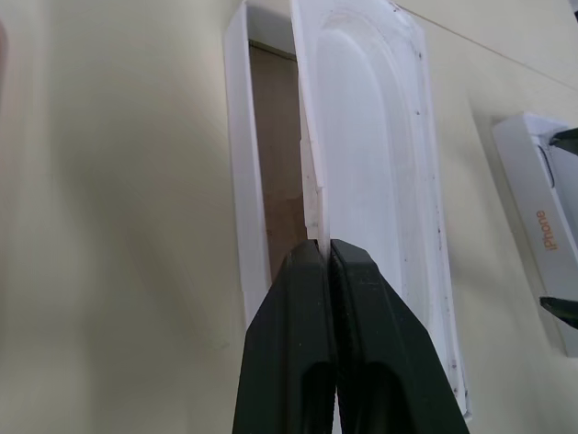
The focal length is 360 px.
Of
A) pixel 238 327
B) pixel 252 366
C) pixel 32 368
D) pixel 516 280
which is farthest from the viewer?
pixel 516 280

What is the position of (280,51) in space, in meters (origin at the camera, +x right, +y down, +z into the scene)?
(-0.004, -0.088, 0.193)

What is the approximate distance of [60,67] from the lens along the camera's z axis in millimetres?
128

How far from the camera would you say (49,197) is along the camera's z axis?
114mm

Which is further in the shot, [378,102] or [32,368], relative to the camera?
[378,102]

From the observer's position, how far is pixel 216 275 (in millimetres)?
137

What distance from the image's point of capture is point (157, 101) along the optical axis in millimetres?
145

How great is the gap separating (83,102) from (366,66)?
120 millimetres

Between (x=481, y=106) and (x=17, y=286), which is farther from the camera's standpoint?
(x=481, y=106)

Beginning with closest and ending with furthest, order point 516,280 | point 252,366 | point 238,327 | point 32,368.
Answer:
point 252,366, point 32,368, point 238,327, point 516,280

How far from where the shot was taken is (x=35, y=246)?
0.11 metres

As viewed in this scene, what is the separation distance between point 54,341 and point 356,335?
0.09 m

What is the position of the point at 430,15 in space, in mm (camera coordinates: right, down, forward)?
(121, -173, 307)

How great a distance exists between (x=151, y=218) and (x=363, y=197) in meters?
0.09

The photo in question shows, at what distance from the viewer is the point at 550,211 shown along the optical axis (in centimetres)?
27.8

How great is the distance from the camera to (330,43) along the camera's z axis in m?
0.15

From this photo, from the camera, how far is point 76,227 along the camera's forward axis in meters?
0.12

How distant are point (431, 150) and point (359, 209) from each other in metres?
0.05

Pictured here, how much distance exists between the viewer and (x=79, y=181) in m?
0.12

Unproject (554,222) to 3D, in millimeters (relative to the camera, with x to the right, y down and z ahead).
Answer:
(205, 5, 276)

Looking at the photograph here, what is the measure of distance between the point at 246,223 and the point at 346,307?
0.272 feet
